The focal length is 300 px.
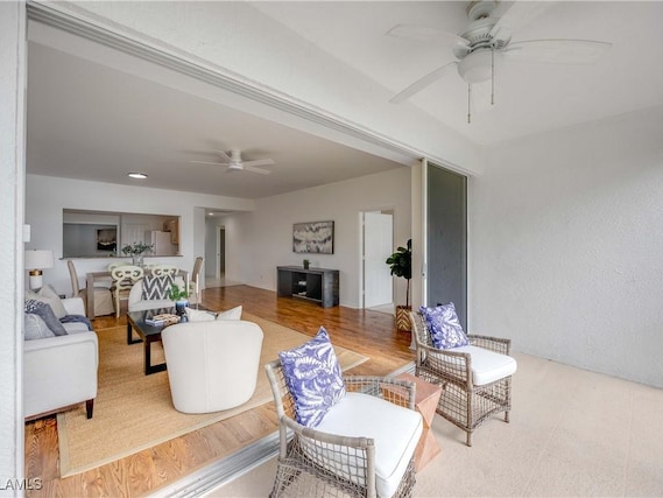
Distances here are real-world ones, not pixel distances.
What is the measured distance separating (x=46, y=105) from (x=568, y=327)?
561cm

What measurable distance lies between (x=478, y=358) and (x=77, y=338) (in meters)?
2.82

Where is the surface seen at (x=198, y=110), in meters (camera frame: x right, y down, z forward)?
(-1.23, -1.29, 2.82)

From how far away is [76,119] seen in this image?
3007mm

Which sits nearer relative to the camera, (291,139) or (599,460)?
(599,460)

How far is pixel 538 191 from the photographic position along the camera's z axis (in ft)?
11.4

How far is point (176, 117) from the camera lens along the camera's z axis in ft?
9.74

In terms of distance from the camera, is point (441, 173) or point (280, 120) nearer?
point (280, 120)

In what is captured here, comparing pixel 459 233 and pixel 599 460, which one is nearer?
pixel 599 460

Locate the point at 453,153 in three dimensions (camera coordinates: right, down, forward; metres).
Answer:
(1.42, -1.11, 3.48)

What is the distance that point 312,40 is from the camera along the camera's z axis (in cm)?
196

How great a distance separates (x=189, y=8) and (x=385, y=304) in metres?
5.56

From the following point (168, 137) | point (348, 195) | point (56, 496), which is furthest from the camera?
point (348, 195)

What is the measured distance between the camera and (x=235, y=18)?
163 cm

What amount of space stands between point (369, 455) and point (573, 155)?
12.1ft

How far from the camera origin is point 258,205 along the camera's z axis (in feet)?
27.0

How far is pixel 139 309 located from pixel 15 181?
3.74 meters

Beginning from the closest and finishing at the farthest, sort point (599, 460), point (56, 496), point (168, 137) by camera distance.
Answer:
1. point (56, 496)
2. point (599, 460)
3. point (168, 137)

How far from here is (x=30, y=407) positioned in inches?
77.4

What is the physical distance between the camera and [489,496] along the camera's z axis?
1533 mm

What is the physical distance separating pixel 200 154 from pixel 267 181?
181cm

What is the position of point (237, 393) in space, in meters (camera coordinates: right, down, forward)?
(-0.72, 1.10, 2.32)

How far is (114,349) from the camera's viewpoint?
3.52 metres
